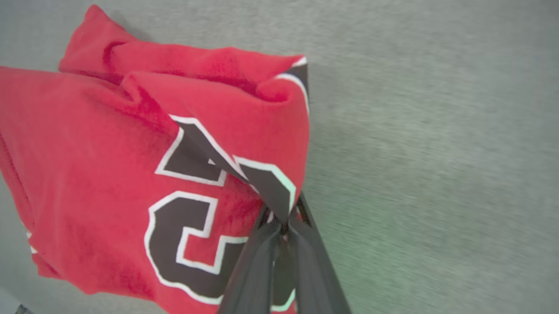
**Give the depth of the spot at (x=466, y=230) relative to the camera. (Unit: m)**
I'd say 0.119 meters.

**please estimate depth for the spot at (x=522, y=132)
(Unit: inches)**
Approximately 4.7 inches.

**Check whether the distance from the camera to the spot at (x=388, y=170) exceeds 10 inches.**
nope

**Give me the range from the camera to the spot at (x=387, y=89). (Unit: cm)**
It's roughly 12.8 centimeters from the lens.

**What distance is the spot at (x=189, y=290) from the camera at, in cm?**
The depth is 8.9 centimeters.

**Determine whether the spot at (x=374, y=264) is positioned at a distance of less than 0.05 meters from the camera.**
nope

